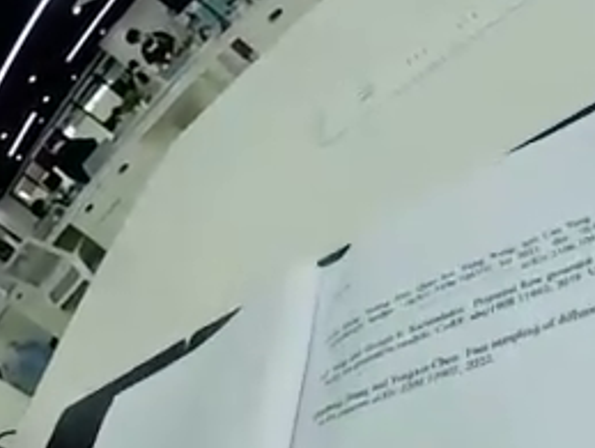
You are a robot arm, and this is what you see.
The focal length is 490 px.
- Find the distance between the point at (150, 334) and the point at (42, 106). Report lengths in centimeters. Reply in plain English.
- The segment joining the point at (150, 334) and the point at (42, 106) has a length of 576.1 centimeters.
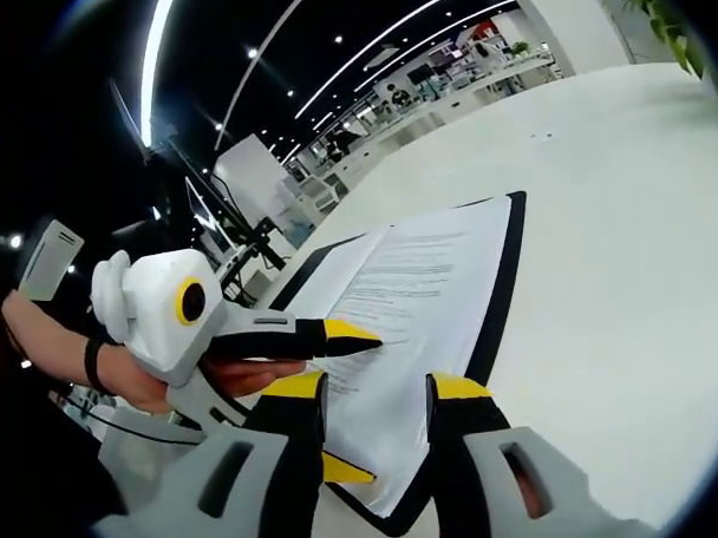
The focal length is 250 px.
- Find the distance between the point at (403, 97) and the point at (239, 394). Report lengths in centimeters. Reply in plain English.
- The segment joining the point at (403, 97) and the point at (239, 394) has a length of 602.3 centimeters.
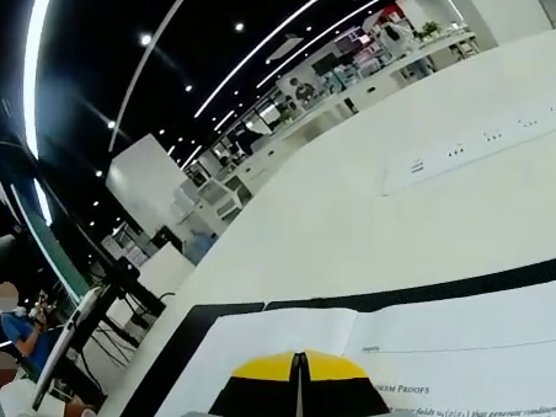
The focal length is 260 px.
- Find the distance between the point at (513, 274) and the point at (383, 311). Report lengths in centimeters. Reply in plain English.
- The segment joining the point at (513, 274) and the point at (383, 311) has a length of 7.0 centimeters.
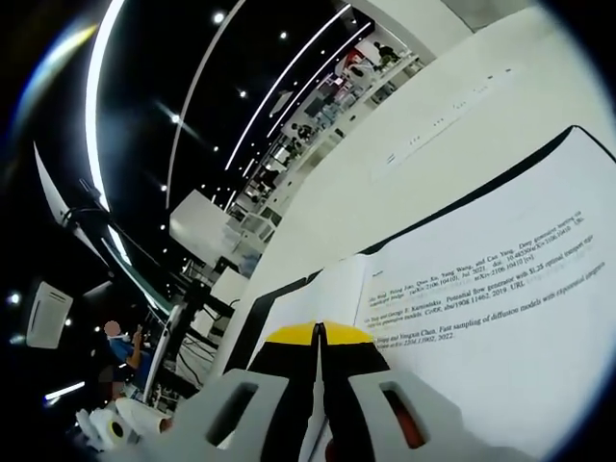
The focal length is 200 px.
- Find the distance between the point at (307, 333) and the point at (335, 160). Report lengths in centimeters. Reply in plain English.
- The segment joining the point at (307, 333) and the point at (335, 160) has a length of 65.2 centimeters.
